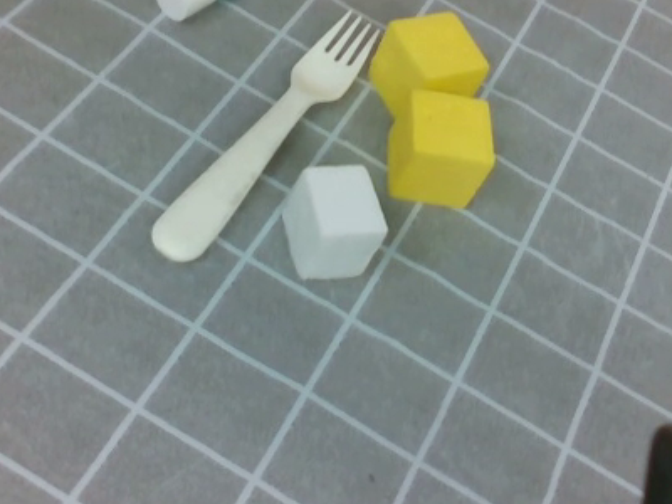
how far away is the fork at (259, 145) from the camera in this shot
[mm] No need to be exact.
417mm
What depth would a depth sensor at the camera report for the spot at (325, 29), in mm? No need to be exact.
481mm
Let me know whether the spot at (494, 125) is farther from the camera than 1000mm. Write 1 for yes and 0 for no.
0
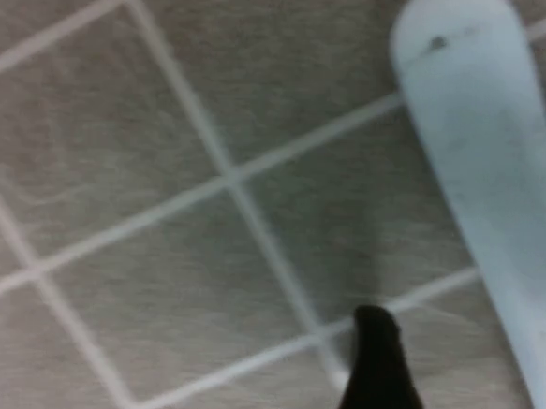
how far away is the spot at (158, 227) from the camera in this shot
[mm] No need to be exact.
124mm
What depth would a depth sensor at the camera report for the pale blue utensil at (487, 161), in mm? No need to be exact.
111mm
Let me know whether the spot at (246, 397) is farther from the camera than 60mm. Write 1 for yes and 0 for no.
1
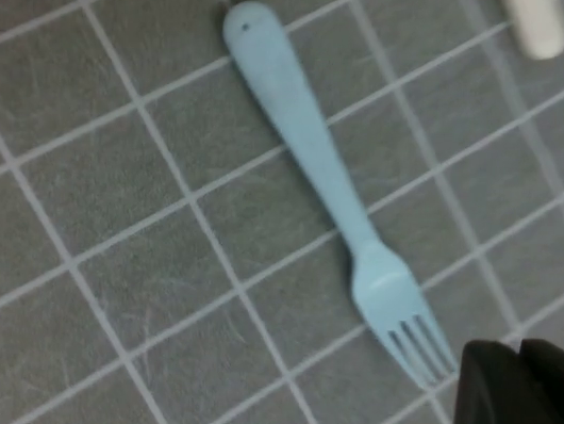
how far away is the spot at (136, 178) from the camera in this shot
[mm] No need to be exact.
248mm
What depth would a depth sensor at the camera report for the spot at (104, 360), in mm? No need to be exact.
241mm
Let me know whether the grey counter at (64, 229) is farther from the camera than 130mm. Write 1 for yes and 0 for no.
1
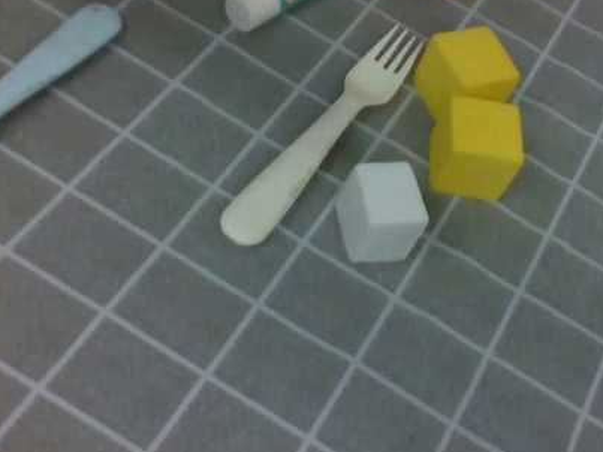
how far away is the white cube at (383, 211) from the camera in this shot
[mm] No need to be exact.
378mm
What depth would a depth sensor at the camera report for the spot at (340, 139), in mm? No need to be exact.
440mm
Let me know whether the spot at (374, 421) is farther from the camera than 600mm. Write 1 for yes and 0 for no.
0
